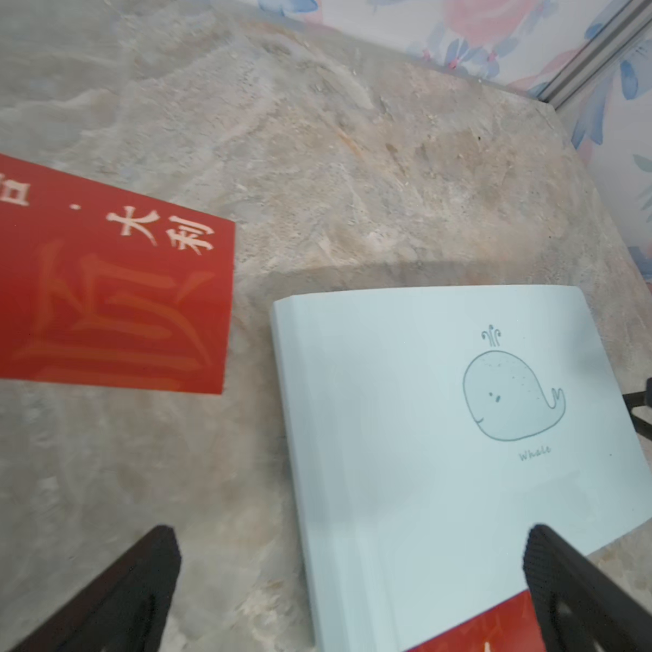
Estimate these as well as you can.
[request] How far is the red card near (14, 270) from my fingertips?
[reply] 0.159 m
